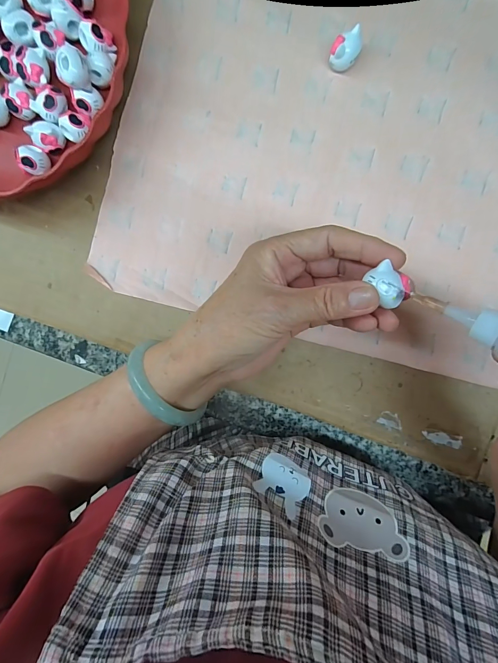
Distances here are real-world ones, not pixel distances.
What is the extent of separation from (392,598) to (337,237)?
19.0cm

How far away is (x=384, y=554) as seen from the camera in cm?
18.7

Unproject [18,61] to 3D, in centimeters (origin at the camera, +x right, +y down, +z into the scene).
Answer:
(-17.6, -20.7, 25.8)

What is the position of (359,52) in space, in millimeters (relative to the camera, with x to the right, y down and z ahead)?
(84, -212, 256)

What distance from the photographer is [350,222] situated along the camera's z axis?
271mm

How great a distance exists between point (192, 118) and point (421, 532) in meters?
0.337

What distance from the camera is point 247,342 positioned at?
18.7 centimetres

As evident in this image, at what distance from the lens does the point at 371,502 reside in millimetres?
212

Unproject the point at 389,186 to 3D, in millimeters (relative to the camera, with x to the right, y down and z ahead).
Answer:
(111, -115, 267)

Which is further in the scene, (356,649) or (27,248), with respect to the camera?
(27,248)

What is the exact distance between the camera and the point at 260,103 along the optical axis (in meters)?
0.270

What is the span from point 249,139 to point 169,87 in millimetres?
79

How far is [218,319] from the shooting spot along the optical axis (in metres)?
0.191

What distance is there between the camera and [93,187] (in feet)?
0.934

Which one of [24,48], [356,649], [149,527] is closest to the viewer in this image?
[356,649]

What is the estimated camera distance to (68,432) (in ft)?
0.757

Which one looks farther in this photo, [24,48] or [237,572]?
[24,48]

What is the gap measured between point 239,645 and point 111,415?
15.1cm

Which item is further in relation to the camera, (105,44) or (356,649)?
(105,44)

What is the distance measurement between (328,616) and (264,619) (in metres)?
0.025

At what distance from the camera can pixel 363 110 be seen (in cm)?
26.6

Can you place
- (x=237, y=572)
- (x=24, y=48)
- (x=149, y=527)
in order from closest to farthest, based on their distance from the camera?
(x=237, y=572)
(x=149, y=527)
(x=24, y=48)

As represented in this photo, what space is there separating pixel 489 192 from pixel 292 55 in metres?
0.188
